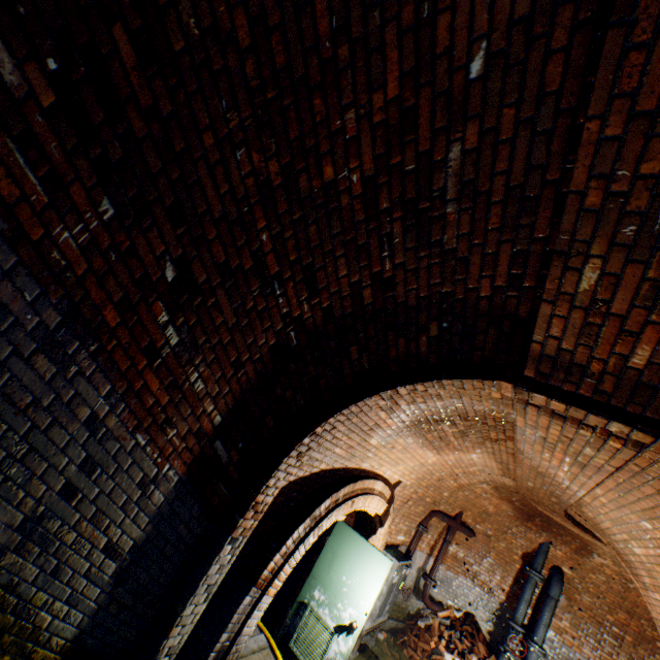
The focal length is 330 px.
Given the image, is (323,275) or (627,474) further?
(627,474)

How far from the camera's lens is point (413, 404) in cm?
366

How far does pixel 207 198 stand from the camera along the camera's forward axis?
6.82 feet

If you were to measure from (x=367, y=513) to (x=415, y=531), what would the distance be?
3.41 meters

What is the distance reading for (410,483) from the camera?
6609mm

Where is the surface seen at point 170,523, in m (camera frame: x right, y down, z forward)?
(-1.35, 1.63, 2.79)

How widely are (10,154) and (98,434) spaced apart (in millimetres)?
1616

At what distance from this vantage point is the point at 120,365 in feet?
6.93

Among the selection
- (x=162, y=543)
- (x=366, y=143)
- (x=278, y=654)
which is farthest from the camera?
(x=278, y=654)

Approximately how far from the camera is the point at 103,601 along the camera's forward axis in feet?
8.33

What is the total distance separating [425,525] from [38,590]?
26.6 ft

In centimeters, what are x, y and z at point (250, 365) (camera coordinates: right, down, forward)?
(-68, 30, 279)

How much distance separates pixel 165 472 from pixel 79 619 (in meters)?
1.16

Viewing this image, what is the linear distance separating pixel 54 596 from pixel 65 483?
2.90ft

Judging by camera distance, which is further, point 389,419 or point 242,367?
point 389,419

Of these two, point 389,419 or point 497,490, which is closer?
point 389,419

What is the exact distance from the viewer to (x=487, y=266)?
2.38 meters

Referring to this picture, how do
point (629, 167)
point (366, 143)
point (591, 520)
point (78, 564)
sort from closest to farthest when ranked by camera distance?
1. point (629, 167)
2. point (366, 143)
3. point (78, 564)
4. point (591, 520)

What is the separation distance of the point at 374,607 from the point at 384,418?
5.15 m

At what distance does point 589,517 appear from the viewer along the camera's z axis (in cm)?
553

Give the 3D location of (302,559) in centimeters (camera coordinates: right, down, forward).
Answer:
(-49, 416, 598)

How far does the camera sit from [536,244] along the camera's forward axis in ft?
7.09

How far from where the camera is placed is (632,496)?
134 inches
